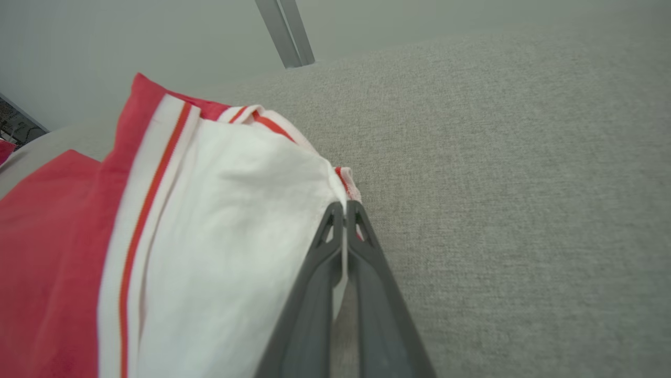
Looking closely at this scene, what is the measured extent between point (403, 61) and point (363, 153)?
0.124 metres

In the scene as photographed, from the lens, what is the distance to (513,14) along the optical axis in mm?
448

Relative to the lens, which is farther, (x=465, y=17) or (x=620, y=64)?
(x=465, y=17)

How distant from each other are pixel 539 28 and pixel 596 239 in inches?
8.26

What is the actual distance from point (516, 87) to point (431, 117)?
0.205ft

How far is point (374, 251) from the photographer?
78mm

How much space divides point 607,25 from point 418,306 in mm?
277

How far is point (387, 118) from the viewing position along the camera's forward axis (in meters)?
0.182

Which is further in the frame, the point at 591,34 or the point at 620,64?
the point at 591,34

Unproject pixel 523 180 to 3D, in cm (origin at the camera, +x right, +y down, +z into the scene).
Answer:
(9.4, -0.4, 12.8)

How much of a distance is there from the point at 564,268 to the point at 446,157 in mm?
74

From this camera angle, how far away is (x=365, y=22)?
0.497 metres

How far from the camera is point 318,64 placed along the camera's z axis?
11.24 inches

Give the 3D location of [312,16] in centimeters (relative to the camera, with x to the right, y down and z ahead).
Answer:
(-4.6, -33.6, 50.3)

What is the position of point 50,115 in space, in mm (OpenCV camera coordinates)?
(-954, -243, 815)

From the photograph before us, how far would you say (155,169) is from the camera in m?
0.140

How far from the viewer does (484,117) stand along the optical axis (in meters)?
0.161

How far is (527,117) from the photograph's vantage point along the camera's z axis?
0.153 meters

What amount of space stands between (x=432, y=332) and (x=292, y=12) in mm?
581

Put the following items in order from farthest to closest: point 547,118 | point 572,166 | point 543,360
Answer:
1. point 547,118
2. point 572,166
3. point 543,360

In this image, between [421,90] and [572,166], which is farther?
[421,90]

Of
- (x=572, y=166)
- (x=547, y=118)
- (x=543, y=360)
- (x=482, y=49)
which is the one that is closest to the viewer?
(x=543, y=360)

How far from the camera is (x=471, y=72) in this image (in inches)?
7.73
